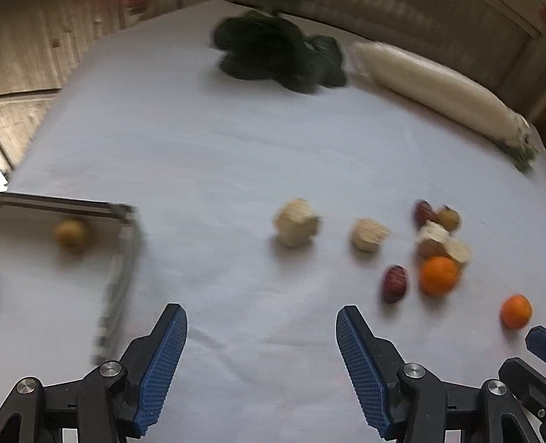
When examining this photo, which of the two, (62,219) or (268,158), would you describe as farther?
(268,158)

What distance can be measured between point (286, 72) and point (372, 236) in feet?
0.76

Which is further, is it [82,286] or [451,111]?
[451,111]

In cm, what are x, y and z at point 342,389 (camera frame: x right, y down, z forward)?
(4.5, 10.6, 16.8)

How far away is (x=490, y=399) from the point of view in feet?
0.18

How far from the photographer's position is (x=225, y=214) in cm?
22.3

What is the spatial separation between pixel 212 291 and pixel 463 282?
0.21 metres

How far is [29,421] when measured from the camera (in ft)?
0.14

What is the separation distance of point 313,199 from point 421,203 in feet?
0.33

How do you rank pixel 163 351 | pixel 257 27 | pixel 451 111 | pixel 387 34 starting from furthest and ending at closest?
1. pixel 387 34
2. pixel 451 111
3. pixel 257 27
4. pixel 163 351

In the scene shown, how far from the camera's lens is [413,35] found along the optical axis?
0.46m

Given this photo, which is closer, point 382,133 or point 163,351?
point 163,351

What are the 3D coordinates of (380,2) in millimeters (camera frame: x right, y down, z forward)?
(198, -400, 420)

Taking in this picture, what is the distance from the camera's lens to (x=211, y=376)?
16.0 cm

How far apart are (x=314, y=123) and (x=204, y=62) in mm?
167

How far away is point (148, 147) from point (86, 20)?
49.5cm

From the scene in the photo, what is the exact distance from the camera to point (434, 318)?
206 millimetres

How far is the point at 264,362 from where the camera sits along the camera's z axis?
0.561 ft

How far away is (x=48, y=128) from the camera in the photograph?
0.25 meters

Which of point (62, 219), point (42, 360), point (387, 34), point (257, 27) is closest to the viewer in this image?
point (42, 360)

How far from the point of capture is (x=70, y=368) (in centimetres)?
14.1

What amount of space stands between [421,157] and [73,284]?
349 mm

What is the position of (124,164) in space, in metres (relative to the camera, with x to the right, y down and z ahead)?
(-0.126, -0.050, 0.233)
